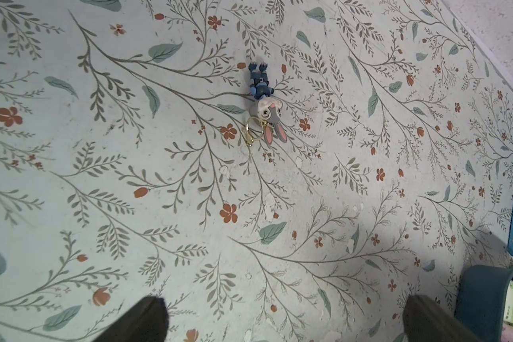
The side offset from the fingertips to the dark teal storage box at (477, 294) works out to 267 mm to the right.
In gripper coordinates, the offset from the fingertips to the rabbit keychain at (266, 105) is 27 mm to the left, 13 mm up and 198 mm forward.
The forward offset of the dark teal storage box at (477, 294) from the gripper's fingertips along the approach axis is 195 mm.
